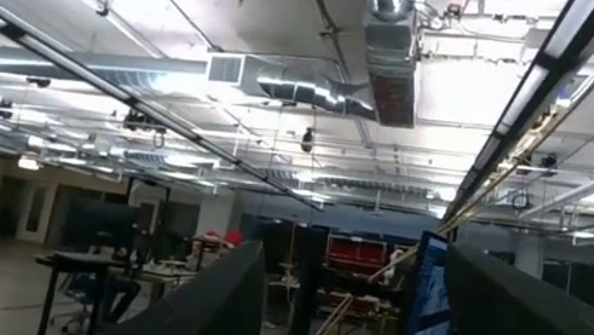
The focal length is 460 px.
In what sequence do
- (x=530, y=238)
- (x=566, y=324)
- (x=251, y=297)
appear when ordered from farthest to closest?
(x=530, y=238), (x=251, y=297), (x=566, y=324)

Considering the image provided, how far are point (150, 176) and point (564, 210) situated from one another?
13.892ft

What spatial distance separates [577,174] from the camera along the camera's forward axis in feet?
14.046

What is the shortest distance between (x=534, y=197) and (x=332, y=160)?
208.7 cm

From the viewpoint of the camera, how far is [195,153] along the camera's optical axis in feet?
16.014

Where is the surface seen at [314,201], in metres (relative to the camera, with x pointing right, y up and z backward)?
(0.185, -0.365, -4.890)

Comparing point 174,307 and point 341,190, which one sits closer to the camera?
point 174,307

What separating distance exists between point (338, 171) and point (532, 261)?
2150 mm

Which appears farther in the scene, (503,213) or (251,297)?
(503,213)

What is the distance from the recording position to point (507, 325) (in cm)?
7.4

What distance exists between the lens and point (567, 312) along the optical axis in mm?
67

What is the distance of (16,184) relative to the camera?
4738 millimetres

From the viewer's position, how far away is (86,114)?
15.618ft

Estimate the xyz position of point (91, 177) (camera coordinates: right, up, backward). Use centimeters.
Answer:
(-211.4, -10.6, -483.3)

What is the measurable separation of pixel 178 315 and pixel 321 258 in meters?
1.079

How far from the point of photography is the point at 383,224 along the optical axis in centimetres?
478.7

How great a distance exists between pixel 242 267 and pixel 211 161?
489.1 cm

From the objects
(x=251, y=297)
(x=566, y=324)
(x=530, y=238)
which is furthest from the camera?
(x=530, y=238)

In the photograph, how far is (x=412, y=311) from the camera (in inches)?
38.77

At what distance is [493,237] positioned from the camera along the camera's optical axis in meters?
4.576

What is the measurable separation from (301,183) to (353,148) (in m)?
0.662

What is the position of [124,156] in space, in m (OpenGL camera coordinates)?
(-1.761, 0.113, -4.794)
